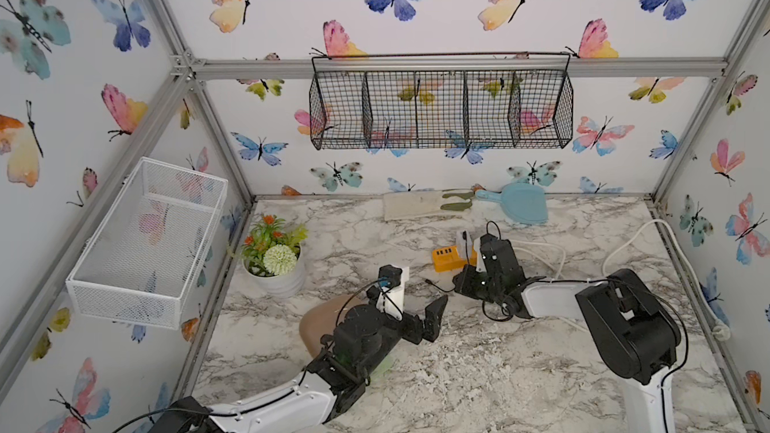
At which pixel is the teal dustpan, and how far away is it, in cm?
(525, 203), 122.0 cm
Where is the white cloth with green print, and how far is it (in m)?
(402, 205), 1.204 m
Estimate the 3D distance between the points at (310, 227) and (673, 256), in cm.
96.5
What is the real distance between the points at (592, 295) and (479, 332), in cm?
42.0
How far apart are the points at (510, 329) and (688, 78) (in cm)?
70.7
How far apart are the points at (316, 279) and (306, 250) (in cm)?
10.0
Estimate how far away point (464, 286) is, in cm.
92.4
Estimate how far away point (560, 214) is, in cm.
119.8
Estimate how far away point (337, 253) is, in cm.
111.0
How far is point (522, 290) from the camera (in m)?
0.771
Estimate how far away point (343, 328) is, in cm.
62.5
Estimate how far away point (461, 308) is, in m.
1.011
